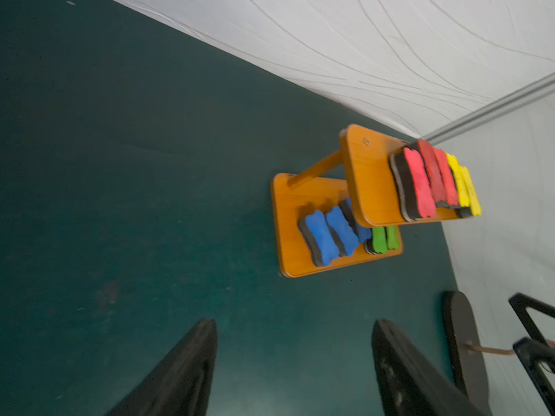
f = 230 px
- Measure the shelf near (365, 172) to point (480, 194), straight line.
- 21.7 inches.
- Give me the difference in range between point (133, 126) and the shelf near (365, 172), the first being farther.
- 1.6 inches.
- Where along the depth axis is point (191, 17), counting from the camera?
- 11.5 inches.
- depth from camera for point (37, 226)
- 7.8 inches.
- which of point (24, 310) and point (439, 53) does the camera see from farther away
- Point (439, 53).
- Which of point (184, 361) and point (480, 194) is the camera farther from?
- Point (480, 194).
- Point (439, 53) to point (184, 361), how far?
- 21.1 inches.
